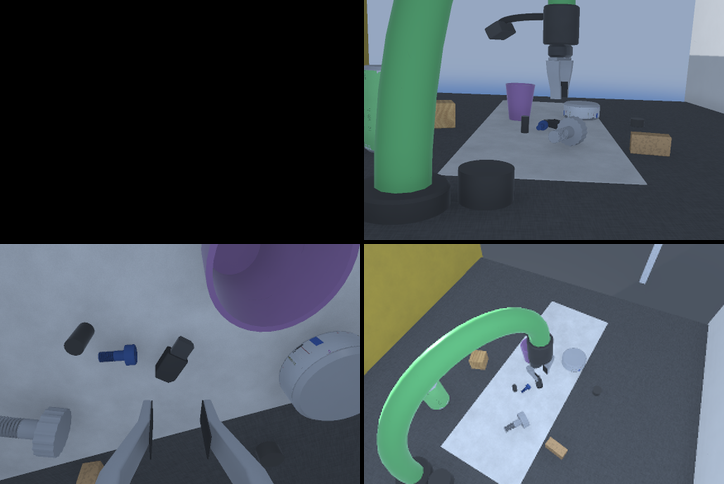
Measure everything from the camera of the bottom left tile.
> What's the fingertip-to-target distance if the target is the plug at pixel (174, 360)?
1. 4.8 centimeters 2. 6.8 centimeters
1
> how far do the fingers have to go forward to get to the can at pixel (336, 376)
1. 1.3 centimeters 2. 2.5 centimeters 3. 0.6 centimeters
2
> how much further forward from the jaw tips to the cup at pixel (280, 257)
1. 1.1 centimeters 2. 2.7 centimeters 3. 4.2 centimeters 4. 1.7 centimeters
2
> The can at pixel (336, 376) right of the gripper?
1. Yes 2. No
1
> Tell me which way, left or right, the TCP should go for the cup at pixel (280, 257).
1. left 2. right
2
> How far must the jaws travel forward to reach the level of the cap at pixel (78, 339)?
3.1 centimeters
